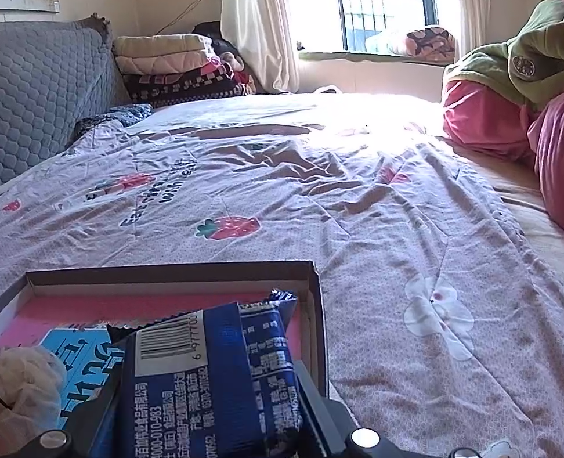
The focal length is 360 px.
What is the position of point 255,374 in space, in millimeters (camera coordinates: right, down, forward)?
(-6, 38, 88)

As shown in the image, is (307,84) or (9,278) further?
(307,84)

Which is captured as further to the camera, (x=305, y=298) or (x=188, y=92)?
(x=188, y=92)

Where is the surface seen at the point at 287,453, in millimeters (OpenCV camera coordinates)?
(4, 56, 77)

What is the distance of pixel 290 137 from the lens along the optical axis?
0.762 m

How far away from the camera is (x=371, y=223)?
419mm

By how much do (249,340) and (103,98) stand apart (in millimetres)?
1690

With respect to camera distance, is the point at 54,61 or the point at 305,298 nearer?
the point at 305,298

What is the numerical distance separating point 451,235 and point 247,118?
2.722 feet

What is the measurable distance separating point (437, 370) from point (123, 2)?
9.221ft

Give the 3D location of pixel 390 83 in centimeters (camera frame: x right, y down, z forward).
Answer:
(89.7, -115.4, 258.4)

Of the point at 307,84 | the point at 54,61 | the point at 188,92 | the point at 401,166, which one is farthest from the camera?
the point at 307,84

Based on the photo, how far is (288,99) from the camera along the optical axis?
138.8 centimetres

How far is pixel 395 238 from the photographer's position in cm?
38.4

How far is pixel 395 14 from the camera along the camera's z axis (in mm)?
2906

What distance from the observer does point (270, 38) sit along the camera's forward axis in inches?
90.98

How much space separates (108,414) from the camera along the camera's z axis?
74mm

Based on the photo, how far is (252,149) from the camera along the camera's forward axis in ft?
2.253

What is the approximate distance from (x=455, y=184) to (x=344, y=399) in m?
0.387

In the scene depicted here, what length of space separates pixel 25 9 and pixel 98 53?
0.456 meters

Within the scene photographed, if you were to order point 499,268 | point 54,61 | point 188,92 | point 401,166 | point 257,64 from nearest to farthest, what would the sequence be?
1. point 499,268
2. point 401,166
3. point 54,61
4. point 188,92
5. point 257,64

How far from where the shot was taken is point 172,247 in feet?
1.291

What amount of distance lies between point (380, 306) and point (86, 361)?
240mm
